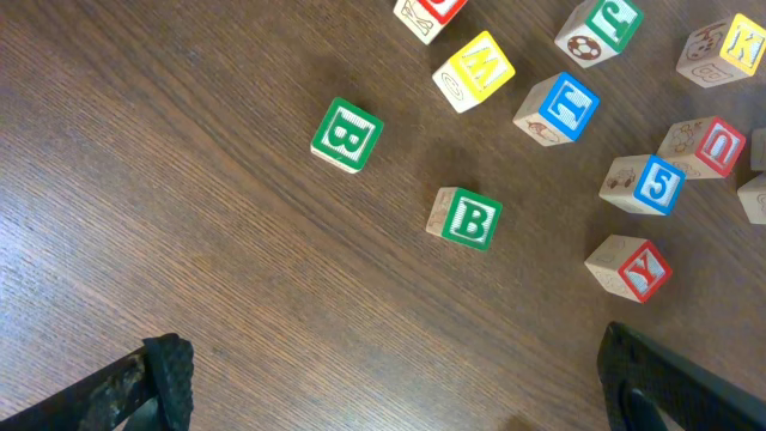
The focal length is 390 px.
If your gaze crosses the photo side to side and lands on the block seen at [476, 71] earlier than the blue-lettered cube seen at [642, 186], which edge is it heading toward, left or right?
Answer: Right
Suppose the block seen at [476, 71] slid a tiny bit right within the picture. Would its on-screen distance from the blue-lettered cube seen at [642, 186] grow?
Answer: No
